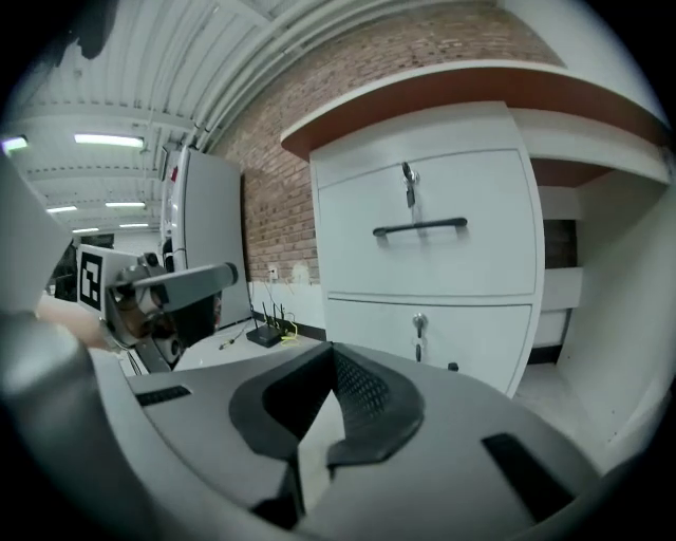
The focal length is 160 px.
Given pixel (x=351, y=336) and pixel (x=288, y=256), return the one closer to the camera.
Between pixel (x=351, y=336) and pixel (x=288, y=256), the one more in the foreground is pixel (x=351, y=336).

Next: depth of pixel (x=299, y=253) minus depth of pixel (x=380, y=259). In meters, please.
The additional distance from the camera to pixel (x=299, y=253), beyond pixel (x=380, y=259), is 0.832 m.

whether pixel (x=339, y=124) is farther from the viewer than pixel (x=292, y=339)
nope

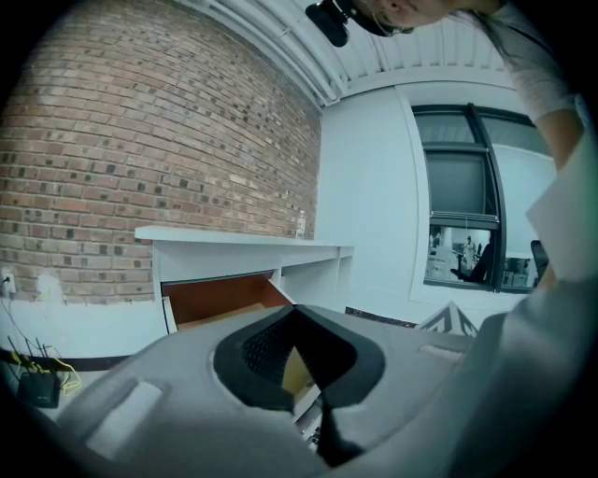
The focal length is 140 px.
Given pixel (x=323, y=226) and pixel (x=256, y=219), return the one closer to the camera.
Between pixel (x=323, y=226) and pixel (x=256, y=219), the one more in the foreground is pixel (x=256, y=219).

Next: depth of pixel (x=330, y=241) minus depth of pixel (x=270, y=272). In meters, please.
The additional distance from the camera to pixel (x=330, y=241), beyond pixel (x=270, y=272), is 1.077 m.

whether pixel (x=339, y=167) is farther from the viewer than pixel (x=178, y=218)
yep

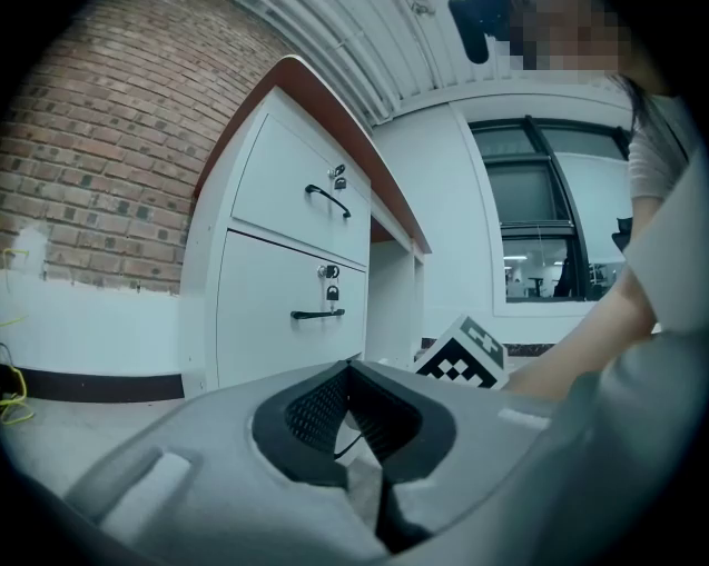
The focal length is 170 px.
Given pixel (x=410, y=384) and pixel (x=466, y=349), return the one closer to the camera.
Between pixel (x=410, y=384) and pixel (x=466, y=349), the one more in the foreground is pixel (x=410, y=384).

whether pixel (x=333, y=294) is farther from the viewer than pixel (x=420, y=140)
nope

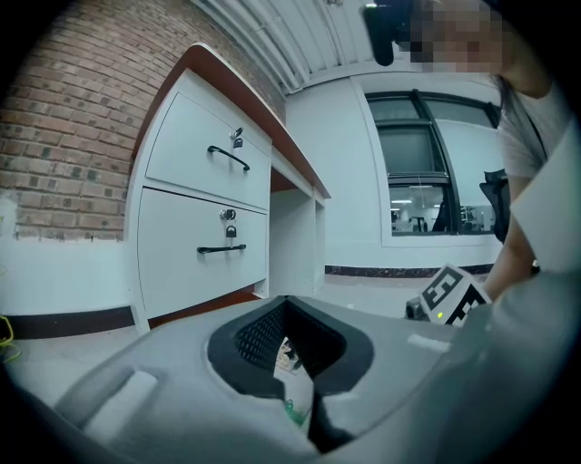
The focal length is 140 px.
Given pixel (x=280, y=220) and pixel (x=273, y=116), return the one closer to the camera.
Between pixel (x=280, y=220) and pixel (x=273, y=116), the one more in the foreground is pixel (x=273, y=116).

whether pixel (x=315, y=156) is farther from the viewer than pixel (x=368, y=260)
yep

